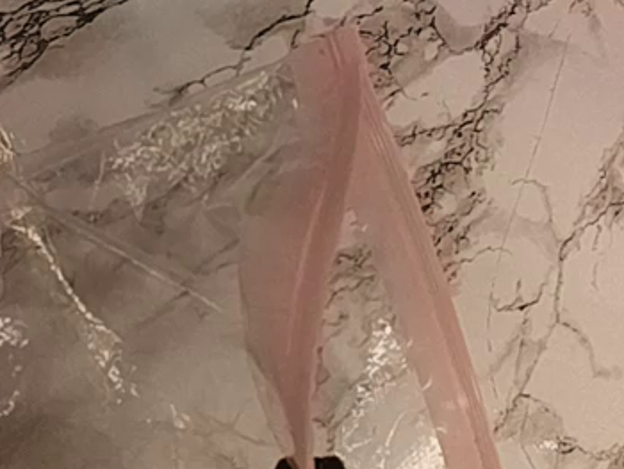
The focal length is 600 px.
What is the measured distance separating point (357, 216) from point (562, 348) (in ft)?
0.386

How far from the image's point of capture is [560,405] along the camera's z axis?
24.9 centimetres

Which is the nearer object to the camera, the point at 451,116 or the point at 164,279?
the point at 164,279

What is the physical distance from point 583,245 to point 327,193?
14.1 centimetres

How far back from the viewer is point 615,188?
0.984ft

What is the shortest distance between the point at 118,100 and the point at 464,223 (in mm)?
147

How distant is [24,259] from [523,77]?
24.4 cm

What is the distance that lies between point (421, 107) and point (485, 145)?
1.44 inches

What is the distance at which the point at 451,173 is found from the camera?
0.252 meters

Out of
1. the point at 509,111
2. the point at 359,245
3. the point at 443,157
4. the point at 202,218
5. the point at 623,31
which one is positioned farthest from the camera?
the point at 623,31

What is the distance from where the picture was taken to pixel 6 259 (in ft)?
0.564

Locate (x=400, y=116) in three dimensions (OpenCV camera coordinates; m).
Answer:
(0.037, -0.049, 0.247)

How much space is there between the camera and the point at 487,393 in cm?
23.4

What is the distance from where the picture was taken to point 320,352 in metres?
0.209

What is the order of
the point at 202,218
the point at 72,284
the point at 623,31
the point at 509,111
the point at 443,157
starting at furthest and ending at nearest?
the point at 623,31
the point at 509,111
the point at 443,157
the point at 202,218
the point at 72,284

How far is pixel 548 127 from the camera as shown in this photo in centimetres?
28.6

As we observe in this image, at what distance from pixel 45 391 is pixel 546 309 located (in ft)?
0.679

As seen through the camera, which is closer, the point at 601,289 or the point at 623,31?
the point at 601,289

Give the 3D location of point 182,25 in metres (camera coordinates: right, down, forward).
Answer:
(-0.049, -0.078, 0.215)

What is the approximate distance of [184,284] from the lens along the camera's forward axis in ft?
0.639

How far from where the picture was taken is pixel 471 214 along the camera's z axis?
0.824 ft

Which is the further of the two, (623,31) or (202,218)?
(623,31)

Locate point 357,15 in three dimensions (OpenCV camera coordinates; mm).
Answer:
(20, -96, 251)
